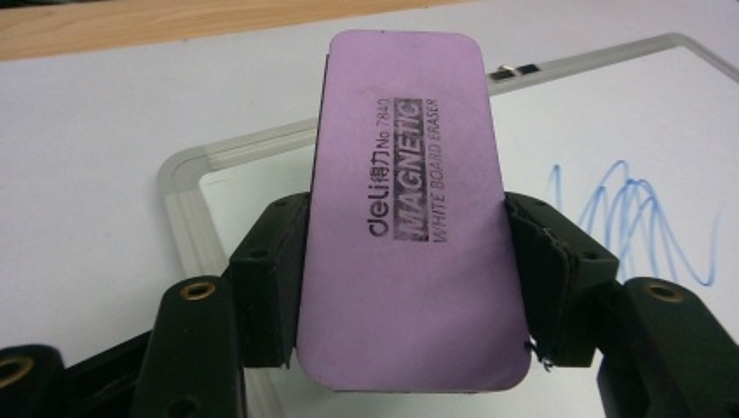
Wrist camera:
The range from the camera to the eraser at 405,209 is 3.4 in.
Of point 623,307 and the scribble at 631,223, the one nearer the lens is point 623,307.
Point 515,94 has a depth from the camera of 10.2 in.
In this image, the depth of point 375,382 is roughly 3.1 in.
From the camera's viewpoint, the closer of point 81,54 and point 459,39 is point 459,39.
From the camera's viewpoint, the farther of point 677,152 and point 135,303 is point 677,152.
